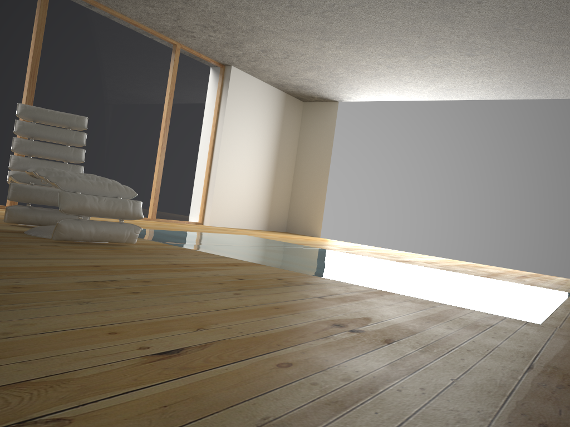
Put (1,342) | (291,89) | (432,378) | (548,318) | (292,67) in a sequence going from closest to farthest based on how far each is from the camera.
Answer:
(1,342) < (432,378) < (548,318) < (292,67) < (291,89)

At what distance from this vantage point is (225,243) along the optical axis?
15.0 ft

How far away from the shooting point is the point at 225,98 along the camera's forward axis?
746cm

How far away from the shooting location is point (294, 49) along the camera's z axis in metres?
6.34

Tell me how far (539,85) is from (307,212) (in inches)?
166

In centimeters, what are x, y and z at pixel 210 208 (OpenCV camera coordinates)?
(-112, 15, 741)

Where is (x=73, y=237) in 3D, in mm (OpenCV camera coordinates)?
(-1245, 230, 2908)

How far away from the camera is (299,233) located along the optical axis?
897 centimetres

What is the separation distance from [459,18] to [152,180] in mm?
4186

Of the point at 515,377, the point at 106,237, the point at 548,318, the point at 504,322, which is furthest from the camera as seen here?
the point at 106,237

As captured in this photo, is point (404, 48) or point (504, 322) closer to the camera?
point (504, 322)

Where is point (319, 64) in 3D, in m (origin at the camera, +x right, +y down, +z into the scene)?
(0.48, -1.85, 6.80)

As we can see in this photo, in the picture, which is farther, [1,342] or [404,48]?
[404,48]

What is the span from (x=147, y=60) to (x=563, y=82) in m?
5.25

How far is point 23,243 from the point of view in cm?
266

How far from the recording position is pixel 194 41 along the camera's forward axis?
259 inches

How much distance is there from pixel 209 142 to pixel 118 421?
6.84 m

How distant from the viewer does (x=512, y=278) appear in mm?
5098

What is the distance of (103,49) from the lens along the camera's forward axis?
5.80 metres

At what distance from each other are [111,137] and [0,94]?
134 cm

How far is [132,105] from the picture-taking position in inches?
245

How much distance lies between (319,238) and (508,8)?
493cm

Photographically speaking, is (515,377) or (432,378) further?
(515,377)
